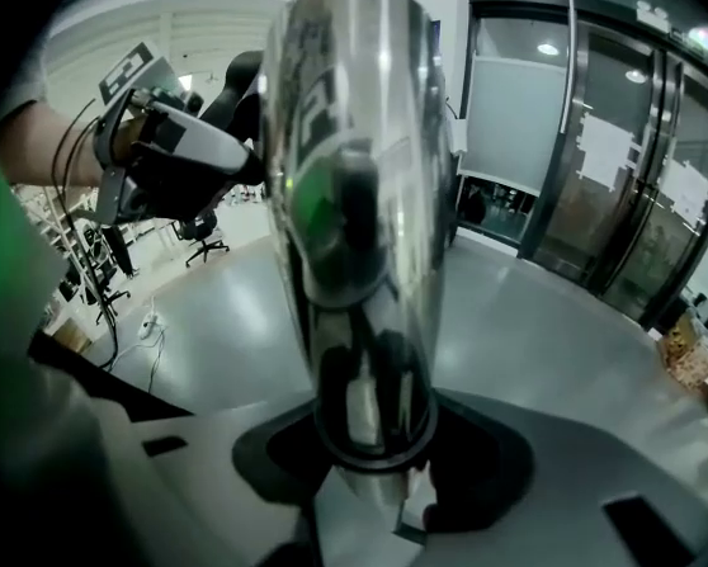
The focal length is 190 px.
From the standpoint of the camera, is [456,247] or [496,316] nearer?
[496,316]

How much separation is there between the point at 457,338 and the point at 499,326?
1.094 ft

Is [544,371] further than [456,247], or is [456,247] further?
[456,247]

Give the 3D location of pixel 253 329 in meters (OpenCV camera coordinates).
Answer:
(-0.622, 0.273, 1.104)

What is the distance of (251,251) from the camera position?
1.917 meters

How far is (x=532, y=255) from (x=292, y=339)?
239.4 cm

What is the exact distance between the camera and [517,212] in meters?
1.529

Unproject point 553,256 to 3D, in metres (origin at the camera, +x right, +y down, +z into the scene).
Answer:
(2.065, -0.306, 1.355)

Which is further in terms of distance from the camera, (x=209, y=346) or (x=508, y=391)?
(x=209, y=346)

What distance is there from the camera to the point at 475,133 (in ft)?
4.815

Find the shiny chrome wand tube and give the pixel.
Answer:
(357, 202)

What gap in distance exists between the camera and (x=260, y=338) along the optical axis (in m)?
1.046

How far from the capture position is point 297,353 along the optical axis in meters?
0.951

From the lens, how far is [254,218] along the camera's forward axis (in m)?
3.680

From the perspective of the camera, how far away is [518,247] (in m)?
1.603

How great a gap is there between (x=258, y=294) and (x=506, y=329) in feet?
5.666

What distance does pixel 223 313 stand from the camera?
4.026ft

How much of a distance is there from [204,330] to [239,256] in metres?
0.967
